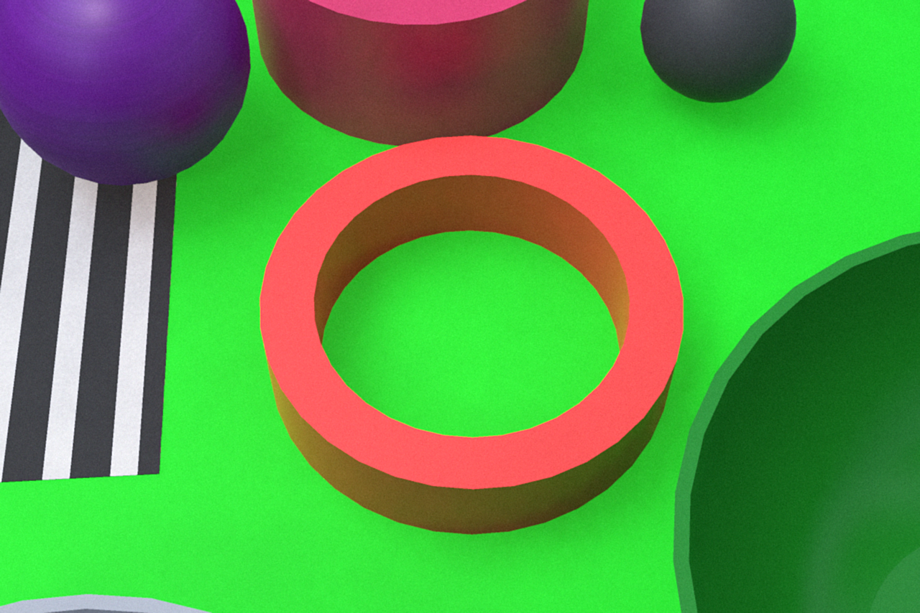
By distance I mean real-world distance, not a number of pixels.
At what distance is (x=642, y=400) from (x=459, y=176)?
78 mm

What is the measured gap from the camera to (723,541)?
302 millimetres

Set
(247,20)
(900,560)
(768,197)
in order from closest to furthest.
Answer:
(900,560)
(768,197)
(247,20)

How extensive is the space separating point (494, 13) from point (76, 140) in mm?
109

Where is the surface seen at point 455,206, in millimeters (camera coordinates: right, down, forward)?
(-1, -26, 376)

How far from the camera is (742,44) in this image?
1.247 feet

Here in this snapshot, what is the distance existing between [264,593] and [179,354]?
0.07 m

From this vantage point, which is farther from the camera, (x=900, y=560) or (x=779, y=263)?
(x=779, y=263)

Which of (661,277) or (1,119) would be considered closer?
(661,277)

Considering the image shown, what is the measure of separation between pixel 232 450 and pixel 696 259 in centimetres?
13.1

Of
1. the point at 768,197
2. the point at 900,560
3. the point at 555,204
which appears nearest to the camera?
the point at 900,560

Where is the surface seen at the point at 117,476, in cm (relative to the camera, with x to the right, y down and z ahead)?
(-8.2, 4.1, 34.4)

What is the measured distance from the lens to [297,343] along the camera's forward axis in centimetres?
33.7

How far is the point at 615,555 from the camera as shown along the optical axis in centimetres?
33.4

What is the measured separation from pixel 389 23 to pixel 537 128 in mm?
63

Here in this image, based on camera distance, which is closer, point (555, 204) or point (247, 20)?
point (555, 204)

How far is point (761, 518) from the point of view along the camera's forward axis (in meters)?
0.32

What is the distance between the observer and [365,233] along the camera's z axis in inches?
14.48

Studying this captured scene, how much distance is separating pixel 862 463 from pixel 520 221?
10.8cm

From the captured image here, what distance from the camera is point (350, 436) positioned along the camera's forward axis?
12.75 inches

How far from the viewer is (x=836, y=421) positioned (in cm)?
32.8

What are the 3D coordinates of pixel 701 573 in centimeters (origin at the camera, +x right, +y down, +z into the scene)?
(4.8, 5.3, 28.7)

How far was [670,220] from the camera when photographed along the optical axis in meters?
0.39
